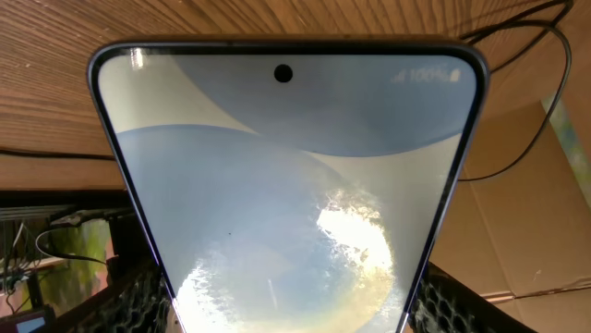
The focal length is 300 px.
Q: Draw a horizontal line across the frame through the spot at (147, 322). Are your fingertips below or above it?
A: above
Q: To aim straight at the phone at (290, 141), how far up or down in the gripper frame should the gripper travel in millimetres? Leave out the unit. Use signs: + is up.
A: 47
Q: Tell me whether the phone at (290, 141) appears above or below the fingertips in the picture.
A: above
